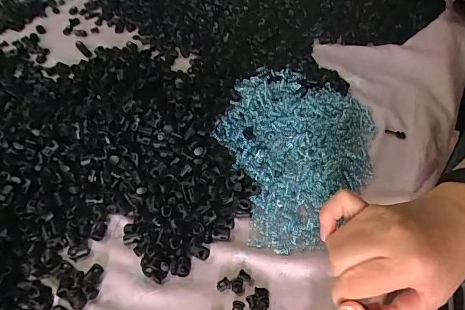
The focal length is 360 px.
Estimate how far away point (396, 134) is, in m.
0.532
